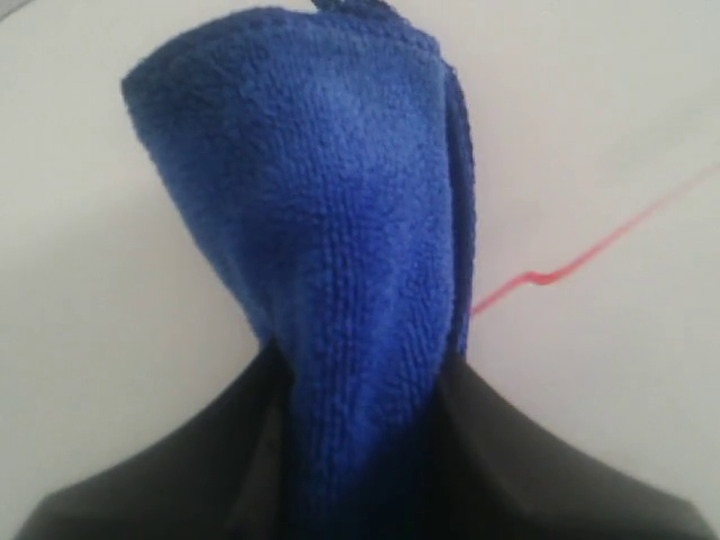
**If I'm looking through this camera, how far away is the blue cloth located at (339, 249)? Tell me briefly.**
Close to 89 mm.

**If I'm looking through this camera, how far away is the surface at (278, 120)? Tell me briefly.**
Close to 88 mm.

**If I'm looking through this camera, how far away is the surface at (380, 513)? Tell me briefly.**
Close to 94 mm.

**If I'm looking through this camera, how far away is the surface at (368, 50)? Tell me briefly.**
Close to 93 mm.

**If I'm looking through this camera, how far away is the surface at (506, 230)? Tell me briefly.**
Close to 148 mm.

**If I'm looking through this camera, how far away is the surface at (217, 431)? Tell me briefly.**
Close to 77 mm.

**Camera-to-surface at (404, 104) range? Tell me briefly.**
Maybe 96 mm.

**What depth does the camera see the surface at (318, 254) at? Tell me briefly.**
89 mm or so.

